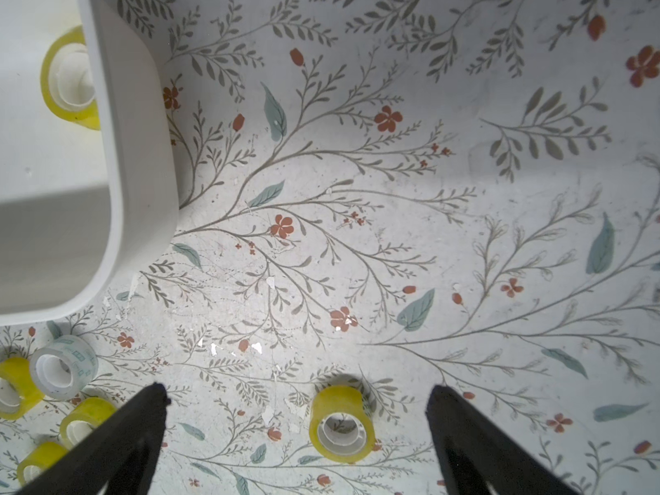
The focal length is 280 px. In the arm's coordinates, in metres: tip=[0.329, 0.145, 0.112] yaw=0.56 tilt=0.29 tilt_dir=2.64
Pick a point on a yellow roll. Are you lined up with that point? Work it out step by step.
Yellow roll: pixel (93, 411)
Spot straight below the gripper: (324, 286)
Gap right in the picture ≈ -0.198 m
Gap up in the picture ≈ -0.119 m
Picture right, in the arm's axes = (cos(yaw), sin(yaw)) = (cos(0.56), sin(0.56)) = (0.847, 0.531)
Picture up, in the arm's axes = (-sin(yaw), cos(yaw)) = (-0.531, 0.847)
Move = gap right × picture right + gap up × picture up = -0.198 × (0.847, 0.531) + (-0.119) × (-0.531, 0.847) = (-0.105, -0.206) m
New position = tip + move = (0.329, 0.145) + (-0.105, -0.206) = (0.224, -0.061) m
Distance to move = √((-0.105)² + (-0.206)²) = 0.231 m
Lined up (within 0.02 m)? 0.231 ≥ 0.02, so no
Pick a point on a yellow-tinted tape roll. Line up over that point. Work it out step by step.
Yellow-tinted tape roll: pixel (341, 425)
Spot straight below the gripper: (324, 286)
Gap right in the picture ≈ 0.016 m
Gap up in the picture ≈ -0.112 m
Picture right, in the arm's axes = (cos(yaw), sin(yaw)) = (cos(0.56), sin(0.56)) = (0.847, 0.531)
Picture up, in the arm's axes = (-sin(yaw), cos(yaw)) = (-0.531, 0.847)
Move = gap right × picture right + gap up × picture up = 0.016 × (0.847, 0.531) + (-0.112) × (-0.531, 0.847) = (0.073, -0.086) m
New position = tip + move = (0.329, 0.145) + (0.073, -0.086) = (0.402, 0.059) m
Distance to move = √(0.073² + (-0.086)²) = 0.113 m
Lined up before the move (within 0.02 m)? 0.113 ≥ 0.02, so no
